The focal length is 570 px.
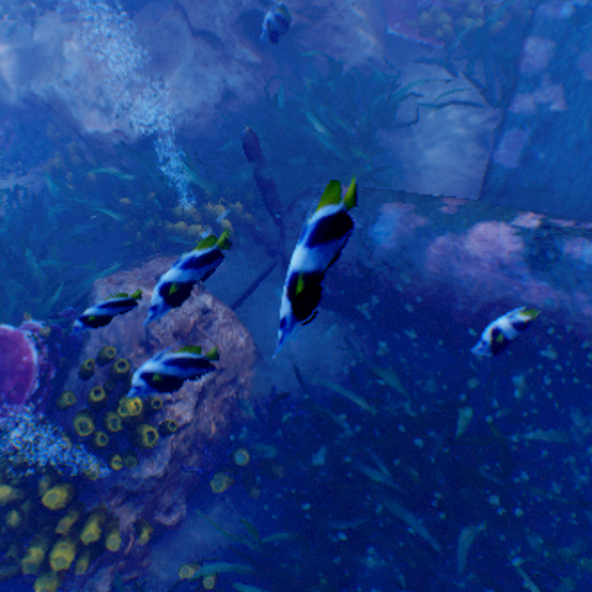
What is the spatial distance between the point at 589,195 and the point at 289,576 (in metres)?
4.75

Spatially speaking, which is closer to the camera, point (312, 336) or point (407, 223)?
point (407, 223)

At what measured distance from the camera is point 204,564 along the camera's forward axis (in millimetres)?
5154

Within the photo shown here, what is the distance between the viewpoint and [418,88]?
791 centimetres

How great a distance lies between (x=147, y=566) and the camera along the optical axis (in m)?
5.41

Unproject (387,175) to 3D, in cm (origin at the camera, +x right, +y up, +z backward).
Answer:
(111, 156, -736)

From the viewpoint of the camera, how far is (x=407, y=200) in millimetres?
5901

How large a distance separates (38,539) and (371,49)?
7.09 meters

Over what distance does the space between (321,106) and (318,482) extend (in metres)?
4.73

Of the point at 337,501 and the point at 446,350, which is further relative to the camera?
the point at 446,350

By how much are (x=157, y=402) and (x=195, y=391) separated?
576 millimetres

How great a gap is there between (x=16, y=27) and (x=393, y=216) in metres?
8.59

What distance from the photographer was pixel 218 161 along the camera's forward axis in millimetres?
8465

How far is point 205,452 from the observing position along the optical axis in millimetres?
5614

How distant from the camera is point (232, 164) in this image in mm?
8007

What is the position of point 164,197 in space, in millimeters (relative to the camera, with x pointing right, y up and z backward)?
(-1788, 1356, -7435)

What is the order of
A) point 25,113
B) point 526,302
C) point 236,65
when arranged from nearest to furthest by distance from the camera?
1. point 526,302
2. point 236,65
3. point 25,113

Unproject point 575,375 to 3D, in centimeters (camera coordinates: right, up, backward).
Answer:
(235, -63, -558)

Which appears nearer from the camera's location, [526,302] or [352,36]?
[526,302]

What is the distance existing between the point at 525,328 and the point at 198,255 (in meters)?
2.24

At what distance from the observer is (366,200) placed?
5977 millimetres

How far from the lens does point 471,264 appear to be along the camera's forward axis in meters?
5.37

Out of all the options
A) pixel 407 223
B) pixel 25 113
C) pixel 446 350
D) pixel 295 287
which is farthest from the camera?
pixel 25 113
